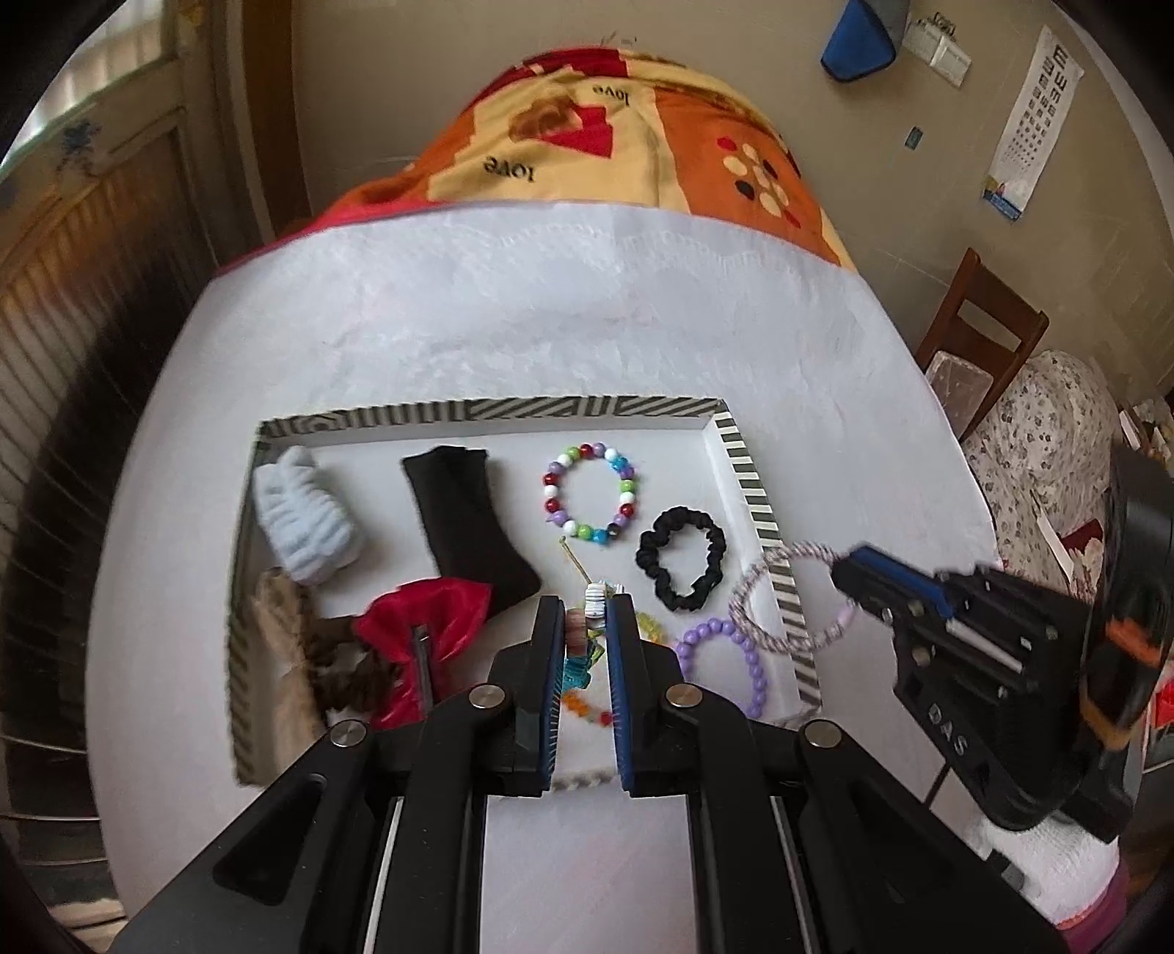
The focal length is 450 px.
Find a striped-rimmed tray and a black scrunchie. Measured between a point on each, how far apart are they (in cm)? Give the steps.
Striped-rimmed tray: at (515, 428), depth: about 30.6 cm
Black scrunchie: at (670, 521), depth: about 28.5 cm
Difference in the image plane: about 12.0 cm
Depth difference = 30.6 - 28.5 = 2.1 cm
Total distance = sqrt(difference in the image plane^2 + depth difference^2) = sqrt(12.0^2 + 2.1^2) = 12.2 cm
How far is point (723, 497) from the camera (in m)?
0.318
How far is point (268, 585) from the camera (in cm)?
20.3
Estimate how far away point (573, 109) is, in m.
0.410
